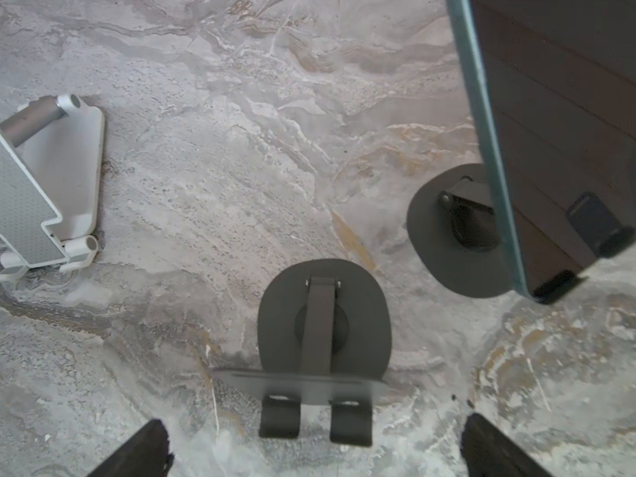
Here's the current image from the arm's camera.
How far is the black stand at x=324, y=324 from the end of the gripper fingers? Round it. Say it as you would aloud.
Seven centimetres

